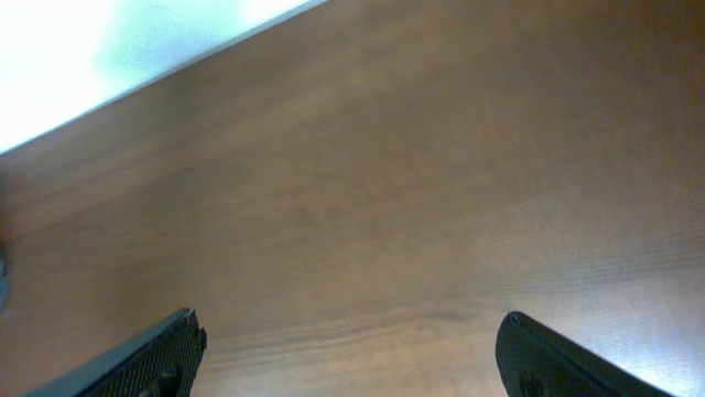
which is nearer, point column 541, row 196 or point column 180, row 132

Point column 541, row 196

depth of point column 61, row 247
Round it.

0.55 m

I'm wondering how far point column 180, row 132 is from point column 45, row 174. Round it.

0.27 m

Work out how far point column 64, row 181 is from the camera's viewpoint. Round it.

0.56 m

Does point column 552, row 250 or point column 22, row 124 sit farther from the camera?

Point column 22, row 124

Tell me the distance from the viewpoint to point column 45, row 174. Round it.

0.57 m

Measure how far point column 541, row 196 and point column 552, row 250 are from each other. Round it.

0.06 m

